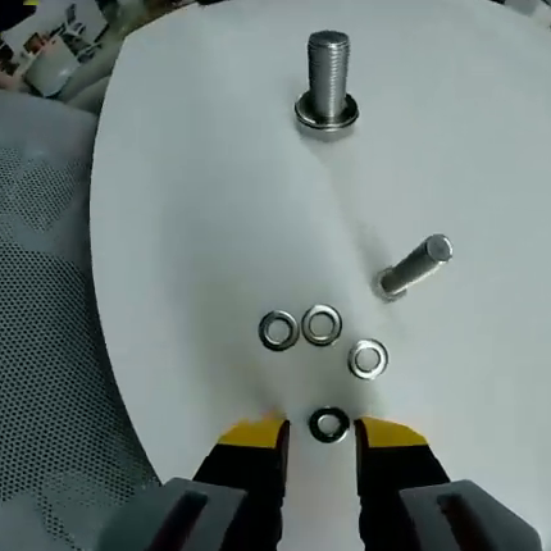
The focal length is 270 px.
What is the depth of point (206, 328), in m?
0.130
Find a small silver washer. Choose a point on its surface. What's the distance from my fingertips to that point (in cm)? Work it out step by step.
Where the fingertips would meet: at (333, 413), depth ≈ 12.8 cm
Small silver washer: at (322, 309), depth ≈ 13.0 cm
Forward = object depth - fingertip depth = 13.0 - 12.8 = 0.2 cm
Right of the fingertips ≈ -0.6 cm
Down from the fingertips ≈ -5.2 cm
Straight-line distance = sqrt(forward^2 + right^2 + down^2) = sqrt(0.2^2 + (-0.6)^2 + (-5.2)^2) = 5.2 cm
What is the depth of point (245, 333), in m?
0.129
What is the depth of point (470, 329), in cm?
12.7
